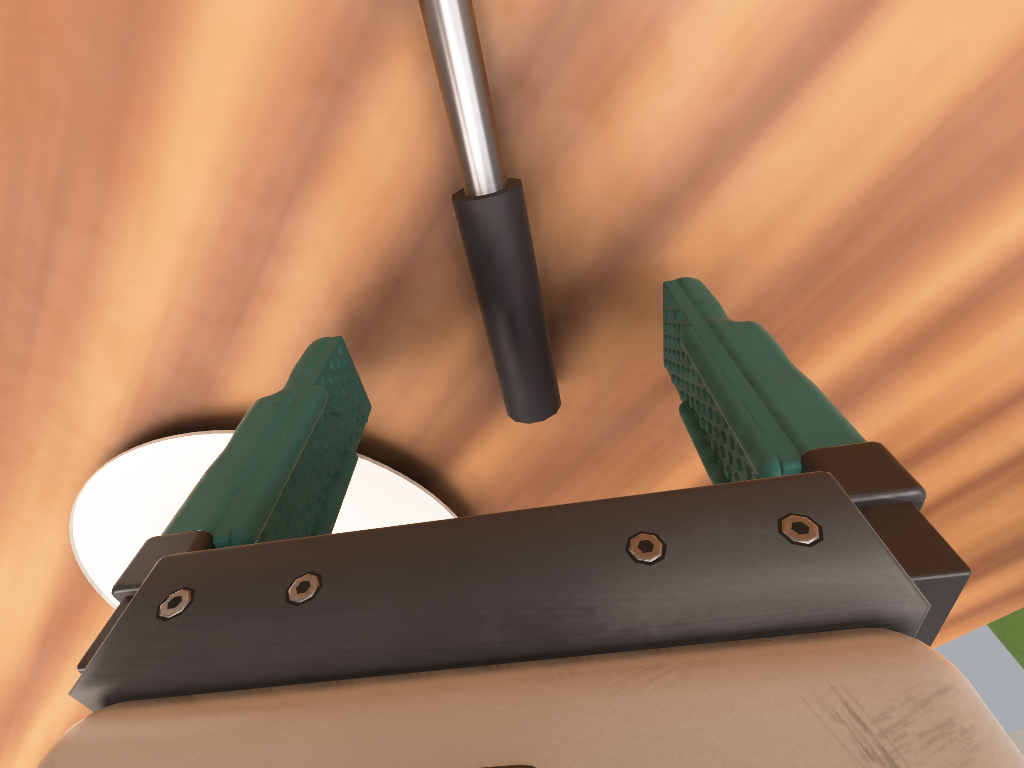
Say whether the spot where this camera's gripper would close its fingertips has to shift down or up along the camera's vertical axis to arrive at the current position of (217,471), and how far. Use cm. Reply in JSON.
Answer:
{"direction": "down", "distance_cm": 2.9}

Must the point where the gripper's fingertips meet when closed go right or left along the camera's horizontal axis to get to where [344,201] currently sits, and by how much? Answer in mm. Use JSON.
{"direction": "left", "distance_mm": 47}

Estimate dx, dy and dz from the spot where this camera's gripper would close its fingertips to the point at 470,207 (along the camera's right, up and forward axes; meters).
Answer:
(-0.009, 0.035, -0.023)

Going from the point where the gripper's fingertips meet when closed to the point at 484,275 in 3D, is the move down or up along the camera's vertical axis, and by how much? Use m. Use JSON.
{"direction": "up", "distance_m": 0.020}

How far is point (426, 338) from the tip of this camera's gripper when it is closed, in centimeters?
3.4

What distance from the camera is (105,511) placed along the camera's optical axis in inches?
7.97

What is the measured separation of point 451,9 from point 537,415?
0.366ft

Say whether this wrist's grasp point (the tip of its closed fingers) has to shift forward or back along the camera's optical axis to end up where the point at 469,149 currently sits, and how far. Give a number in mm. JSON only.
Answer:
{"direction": "back", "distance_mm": 28}

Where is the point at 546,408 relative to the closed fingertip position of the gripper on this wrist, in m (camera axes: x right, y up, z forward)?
(0.013, -0.019, 0.014)

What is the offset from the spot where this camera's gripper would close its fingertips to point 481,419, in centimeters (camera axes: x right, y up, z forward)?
(-1.0, -2.5, 4.0)

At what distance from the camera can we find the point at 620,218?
5.92 inches

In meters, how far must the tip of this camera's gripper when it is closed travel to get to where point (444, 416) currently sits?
0.052

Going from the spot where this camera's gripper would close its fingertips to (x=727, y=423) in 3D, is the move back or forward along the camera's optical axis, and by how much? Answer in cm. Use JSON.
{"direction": "back", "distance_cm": 5.9}

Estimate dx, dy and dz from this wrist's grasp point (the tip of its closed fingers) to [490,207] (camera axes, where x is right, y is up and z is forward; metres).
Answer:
(-0.004, 0.035, -0.024)

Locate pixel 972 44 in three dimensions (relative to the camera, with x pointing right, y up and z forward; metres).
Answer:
(0.117, 0.086, 0.127)

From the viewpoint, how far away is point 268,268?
0.158 m

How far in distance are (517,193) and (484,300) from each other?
0.103 feet

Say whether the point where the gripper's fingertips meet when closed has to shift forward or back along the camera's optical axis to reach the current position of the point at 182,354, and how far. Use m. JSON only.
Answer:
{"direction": "forward", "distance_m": 0.022}

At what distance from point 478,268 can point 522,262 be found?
0.49 inches

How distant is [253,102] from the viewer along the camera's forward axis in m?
0.132
